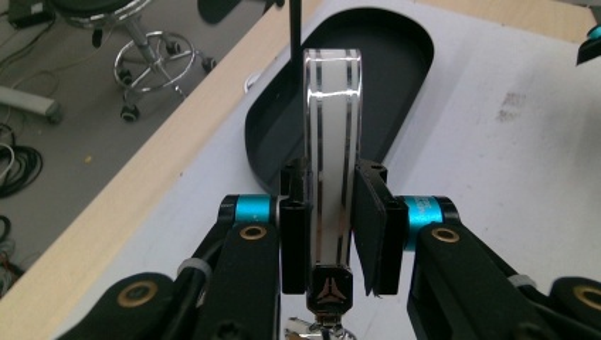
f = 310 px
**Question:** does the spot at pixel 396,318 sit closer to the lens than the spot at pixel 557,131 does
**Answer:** yes

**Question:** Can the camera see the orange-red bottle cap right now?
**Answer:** no

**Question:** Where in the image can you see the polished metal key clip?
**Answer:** 330,152

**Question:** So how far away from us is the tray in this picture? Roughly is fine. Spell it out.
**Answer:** three hundred fifty-five millimetres

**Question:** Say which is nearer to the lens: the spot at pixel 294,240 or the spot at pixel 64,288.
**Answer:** the spot at pixel 294,240

